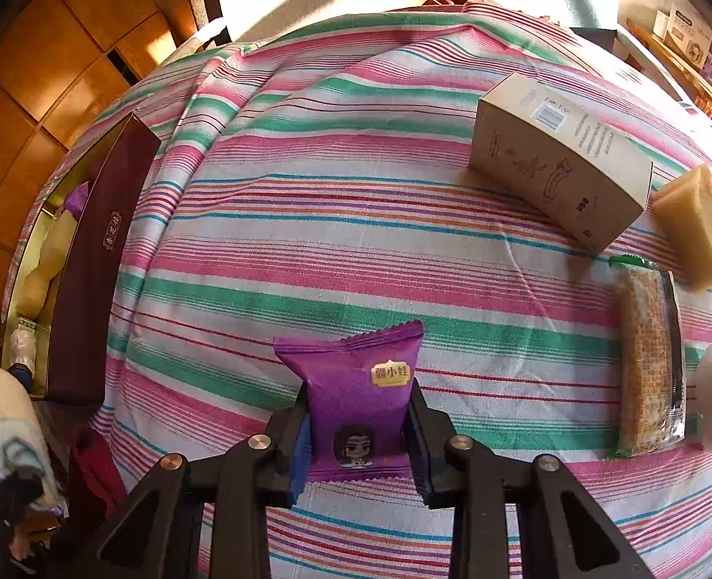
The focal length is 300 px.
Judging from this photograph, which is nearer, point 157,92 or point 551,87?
point 551,87

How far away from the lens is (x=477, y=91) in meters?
0.18

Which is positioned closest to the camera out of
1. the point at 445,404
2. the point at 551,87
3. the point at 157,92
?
the point at 445,404

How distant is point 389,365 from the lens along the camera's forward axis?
0.327ft

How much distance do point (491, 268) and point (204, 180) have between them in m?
0.20

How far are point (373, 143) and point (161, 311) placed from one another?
17.3 cm

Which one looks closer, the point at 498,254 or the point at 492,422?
the point at 492,422

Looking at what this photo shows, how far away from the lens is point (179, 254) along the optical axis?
0.17 m

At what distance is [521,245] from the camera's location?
13.8 cm

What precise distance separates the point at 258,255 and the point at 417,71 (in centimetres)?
20.4

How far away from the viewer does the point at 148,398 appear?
0.14m

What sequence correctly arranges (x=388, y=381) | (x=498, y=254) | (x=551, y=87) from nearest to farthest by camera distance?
(x=388, y=381), (x=498, y=254), (x=551, y=87)

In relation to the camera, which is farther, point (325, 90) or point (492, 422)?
point (325, 90)

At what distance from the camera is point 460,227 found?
14.8 cm

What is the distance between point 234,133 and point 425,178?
0.509 ft

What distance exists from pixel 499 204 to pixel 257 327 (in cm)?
14.7

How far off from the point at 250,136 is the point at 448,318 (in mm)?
187

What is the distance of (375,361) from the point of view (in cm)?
10.0

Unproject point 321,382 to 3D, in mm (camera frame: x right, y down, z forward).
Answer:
(-11, 31, 95)

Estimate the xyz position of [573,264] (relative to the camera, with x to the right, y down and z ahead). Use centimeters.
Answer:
(11.8, -1.5, 13.0)

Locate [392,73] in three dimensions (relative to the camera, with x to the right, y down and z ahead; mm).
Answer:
(30, -181, 199)

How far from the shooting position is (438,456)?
0.241ft

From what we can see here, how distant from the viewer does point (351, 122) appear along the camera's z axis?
7.37 inches
